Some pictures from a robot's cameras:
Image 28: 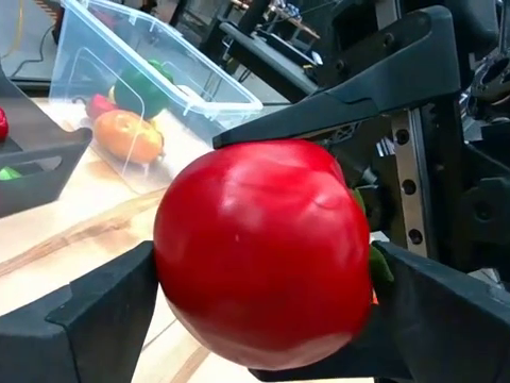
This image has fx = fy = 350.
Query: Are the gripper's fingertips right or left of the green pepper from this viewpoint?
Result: right
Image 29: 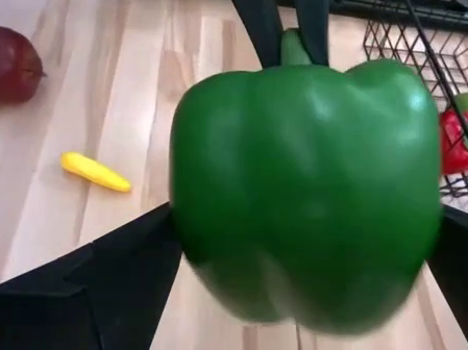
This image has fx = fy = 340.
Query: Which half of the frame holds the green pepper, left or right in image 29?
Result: right
